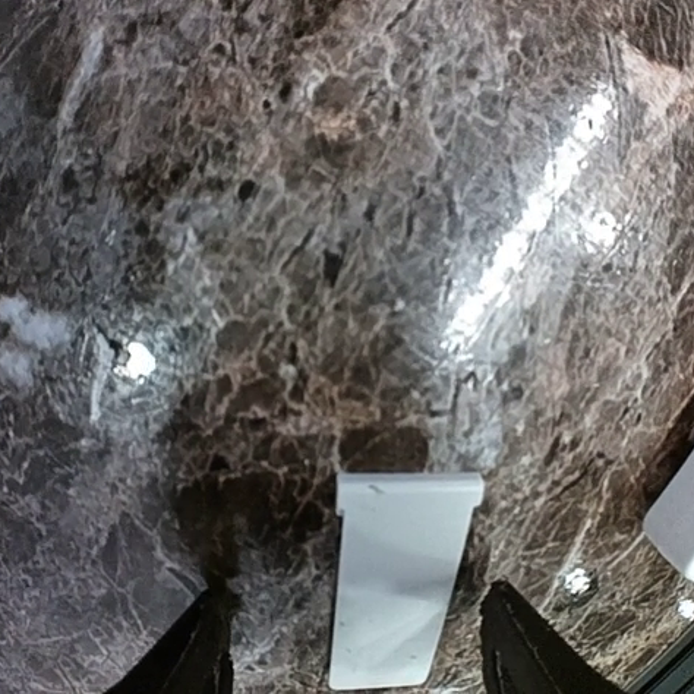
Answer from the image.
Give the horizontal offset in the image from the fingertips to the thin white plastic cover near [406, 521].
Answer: right 0.009 m
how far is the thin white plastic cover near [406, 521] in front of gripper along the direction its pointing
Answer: 0.006 m
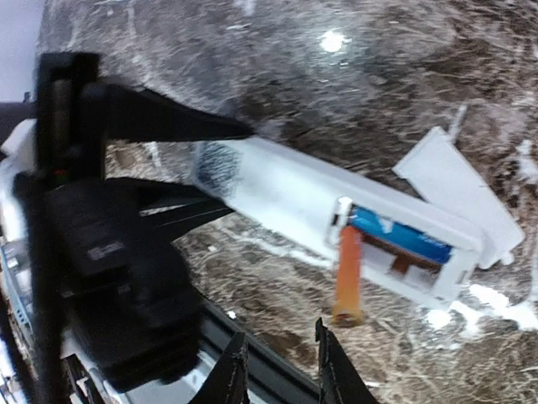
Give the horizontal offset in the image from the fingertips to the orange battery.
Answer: right 0.023 m
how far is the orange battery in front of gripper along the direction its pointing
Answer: 0.014 m
